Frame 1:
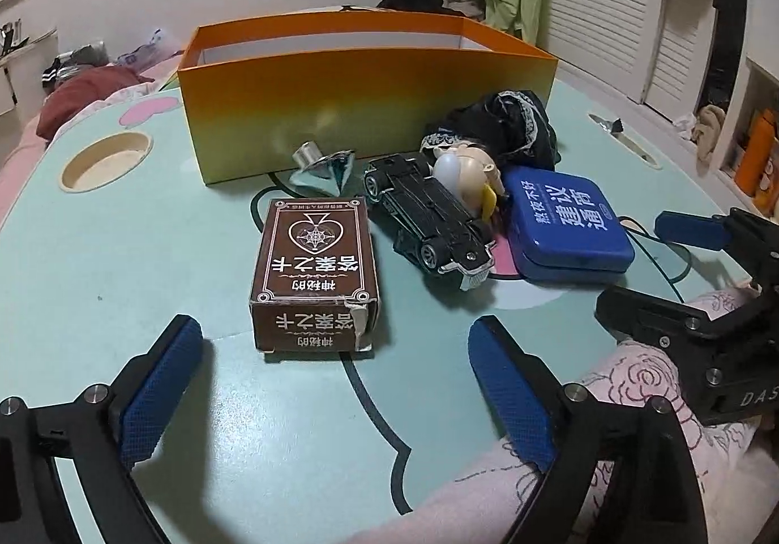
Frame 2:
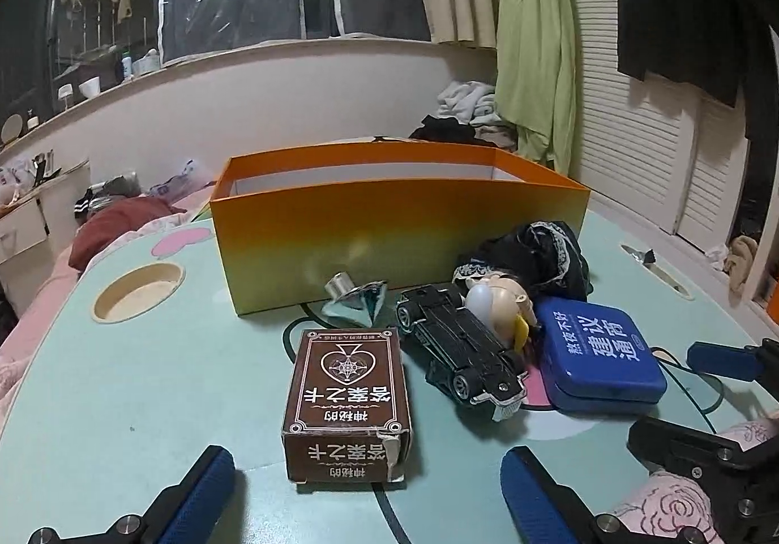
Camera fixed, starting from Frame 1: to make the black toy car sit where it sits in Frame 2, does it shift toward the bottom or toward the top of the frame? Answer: toward the bottom
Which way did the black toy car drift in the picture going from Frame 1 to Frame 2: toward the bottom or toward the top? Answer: toward the bottom
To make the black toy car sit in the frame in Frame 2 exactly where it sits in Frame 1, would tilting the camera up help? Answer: no
